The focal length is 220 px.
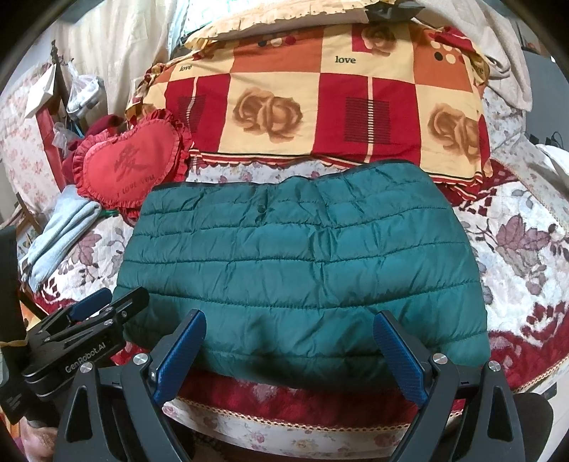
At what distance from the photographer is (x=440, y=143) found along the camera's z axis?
0.410m

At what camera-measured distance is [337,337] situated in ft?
0.523

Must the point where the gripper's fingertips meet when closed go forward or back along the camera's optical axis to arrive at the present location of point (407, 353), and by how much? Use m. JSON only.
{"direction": "back", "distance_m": 0.055}

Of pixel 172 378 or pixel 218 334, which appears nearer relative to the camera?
pixel 172 378

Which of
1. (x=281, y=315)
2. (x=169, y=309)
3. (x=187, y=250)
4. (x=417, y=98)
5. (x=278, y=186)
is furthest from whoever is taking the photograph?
(x=417, y=98)

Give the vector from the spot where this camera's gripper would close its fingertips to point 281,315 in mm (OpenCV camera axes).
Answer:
(-6, 15, 44)

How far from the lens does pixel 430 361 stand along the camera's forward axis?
2.55 inches

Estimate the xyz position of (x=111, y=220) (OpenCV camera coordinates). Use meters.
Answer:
(-0.544, -0.097, 0.519)

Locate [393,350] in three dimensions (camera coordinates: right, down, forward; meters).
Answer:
(0.050, 0.046, 0.087)

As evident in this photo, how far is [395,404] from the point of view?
16.6 cm

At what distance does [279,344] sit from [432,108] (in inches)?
25.39

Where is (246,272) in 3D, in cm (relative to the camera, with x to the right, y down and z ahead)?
(-3.6, 1.8, 19.5)

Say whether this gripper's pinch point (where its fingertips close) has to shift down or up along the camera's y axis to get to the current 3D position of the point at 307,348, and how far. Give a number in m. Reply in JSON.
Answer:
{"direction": "down", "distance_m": 0.039}

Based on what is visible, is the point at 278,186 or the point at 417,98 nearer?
the point at 278,186

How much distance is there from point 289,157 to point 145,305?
472 millimetres

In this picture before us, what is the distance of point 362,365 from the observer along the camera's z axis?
148mm

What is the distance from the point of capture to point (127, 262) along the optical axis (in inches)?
10.54

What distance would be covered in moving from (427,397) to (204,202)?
11.81 inches

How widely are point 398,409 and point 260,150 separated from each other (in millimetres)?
596

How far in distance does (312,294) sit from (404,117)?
541mm

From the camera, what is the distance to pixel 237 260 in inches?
8.08

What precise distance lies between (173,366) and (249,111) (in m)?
0.636

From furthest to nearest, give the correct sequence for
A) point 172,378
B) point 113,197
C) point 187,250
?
point 113,197, point 187,250, point 172,378

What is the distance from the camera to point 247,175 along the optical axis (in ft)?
1.877

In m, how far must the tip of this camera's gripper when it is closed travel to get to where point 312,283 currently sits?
0.059

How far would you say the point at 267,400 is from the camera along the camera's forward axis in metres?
0.199

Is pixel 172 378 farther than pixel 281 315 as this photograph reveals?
No
